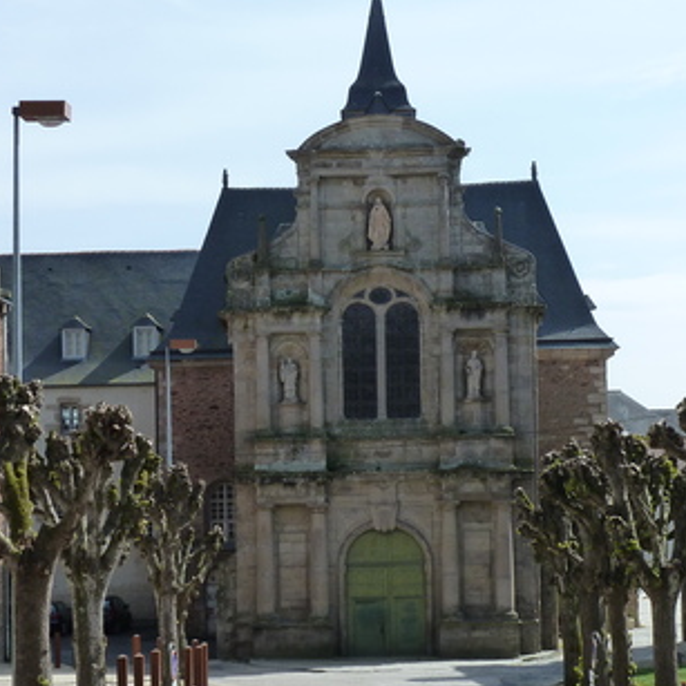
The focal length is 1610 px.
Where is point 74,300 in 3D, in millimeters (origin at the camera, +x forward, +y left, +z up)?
(53903, 8996, 1423)

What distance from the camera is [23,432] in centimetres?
1384

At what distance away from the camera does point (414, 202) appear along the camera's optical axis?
133 feet

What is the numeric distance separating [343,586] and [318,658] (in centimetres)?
189

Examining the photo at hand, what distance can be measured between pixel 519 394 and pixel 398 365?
3.10 m

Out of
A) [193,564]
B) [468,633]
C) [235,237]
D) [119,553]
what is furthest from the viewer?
[235,237]

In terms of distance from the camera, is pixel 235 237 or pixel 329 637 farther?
pixel 235 237

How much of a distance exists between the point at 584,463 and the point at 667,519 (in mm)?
2439

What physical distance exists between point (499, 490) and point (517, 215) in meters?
11.1

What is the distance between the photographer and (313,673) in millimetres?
33907

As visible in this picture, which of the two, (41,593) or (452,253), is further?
(452,253)

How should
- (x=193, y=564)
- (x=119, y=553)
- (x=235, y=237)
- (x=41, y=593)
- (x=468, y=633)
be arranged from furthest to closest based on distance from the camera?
(x=235, y=237)
(x=468, y=633)
(x=193, y=564)
(x=119, y=553)
(x=41, y=593)

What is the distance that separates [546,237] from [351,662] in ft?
49.7

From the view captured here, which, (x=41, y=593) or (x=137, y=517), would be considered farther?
(x=137, y=517)

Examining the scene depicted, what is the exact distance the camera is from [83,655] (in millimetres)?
17894

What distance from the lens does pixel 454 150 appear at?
4024cm

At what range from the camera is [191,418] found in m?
44.1

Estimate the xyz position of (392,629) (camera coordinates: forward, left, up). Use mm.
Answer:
(39226, -1208, -7017)

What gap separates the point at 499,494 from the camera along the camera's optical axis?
128 feet

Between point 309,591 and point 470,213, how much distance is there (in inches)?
538

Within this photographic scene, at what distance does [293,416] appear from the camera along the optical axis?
39.7 meters

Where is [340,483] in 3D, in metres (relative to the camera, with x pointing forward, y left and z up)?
(39.64, 0.05, -3.48)

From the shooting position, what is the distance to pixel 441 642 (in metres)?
38.6
